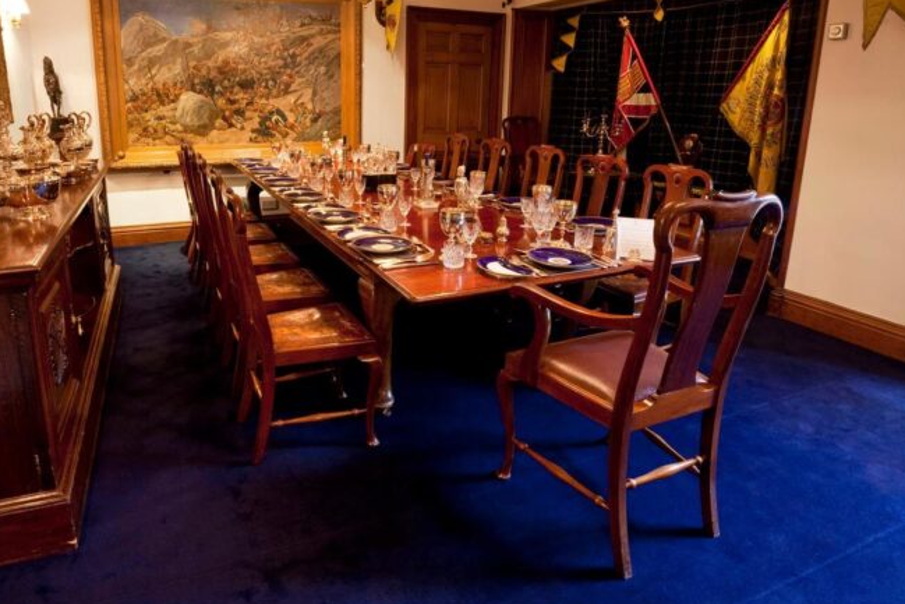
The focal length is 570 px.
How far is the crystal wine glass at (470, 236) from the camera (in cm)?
209.0
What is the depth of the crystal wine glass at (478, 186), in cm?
291.2
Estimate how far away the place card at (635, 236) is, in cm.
219.1
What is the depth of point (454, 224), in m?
2.084
